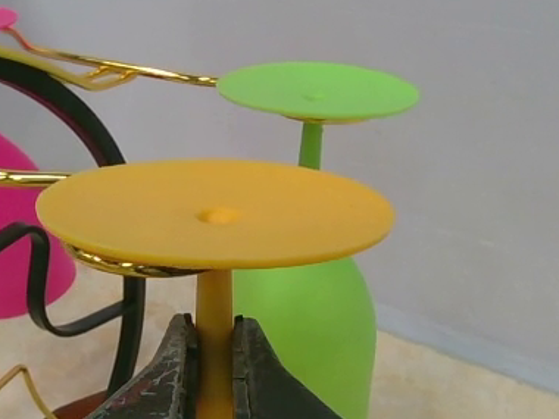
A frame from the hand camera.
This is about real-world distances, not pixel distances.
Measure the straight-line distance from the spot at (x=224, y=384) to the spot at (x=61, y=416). approx 30.9 cm
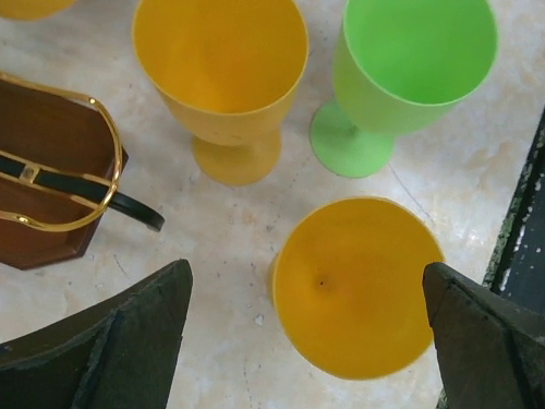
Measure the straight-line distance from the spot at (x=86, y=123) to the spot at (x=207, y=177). approx 10.3 cm
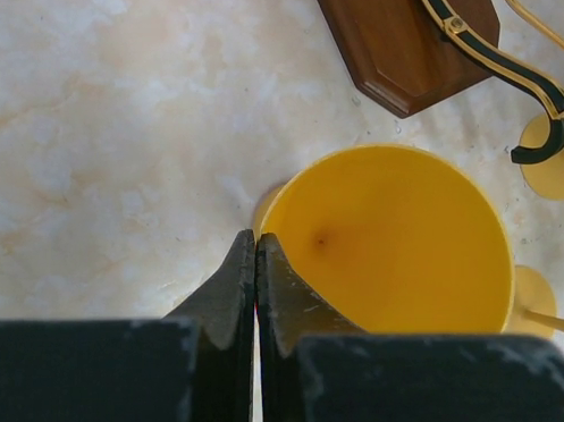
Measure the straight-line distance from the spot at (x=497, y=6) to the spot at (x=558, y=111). approx 14.7 cm
